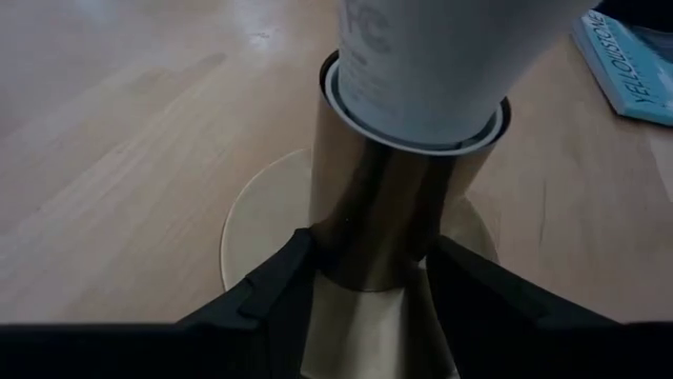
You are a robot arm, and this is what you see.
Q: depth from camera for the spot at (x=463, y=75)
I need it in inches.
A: approximately 2.1in
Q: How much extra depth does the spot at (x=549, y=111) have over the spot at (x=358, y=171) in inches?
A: approximately 5.6in
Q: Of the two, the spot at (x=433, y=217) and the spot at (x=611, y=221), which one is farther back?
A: the spot at (x=611, y=221)
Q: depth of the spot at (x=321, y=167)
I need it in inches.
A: approximately 3.3in
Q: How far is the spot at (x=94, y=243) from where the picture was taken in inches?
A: approximately 5.0in
